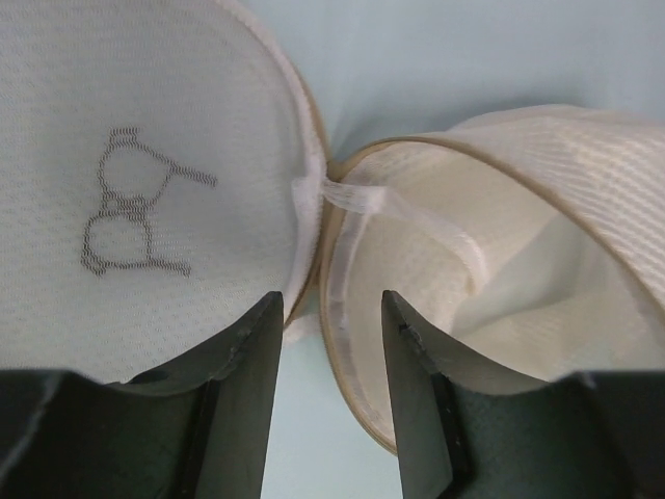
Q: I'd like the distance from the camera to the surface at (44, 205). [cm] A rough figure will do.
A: Depth: 13 cm.
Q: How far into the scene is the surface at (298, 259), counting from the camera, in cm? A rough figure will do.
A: 16 cm from the camera.
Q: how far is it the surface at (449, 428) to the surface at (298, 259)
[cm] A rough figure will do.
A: Straight line: 10 cm.
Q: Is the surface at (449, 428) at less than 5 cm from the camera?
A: no
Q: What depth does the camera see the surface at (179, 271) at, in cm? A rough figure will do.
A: 15 cm.
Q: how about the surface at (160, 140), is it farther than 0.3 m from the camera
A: no
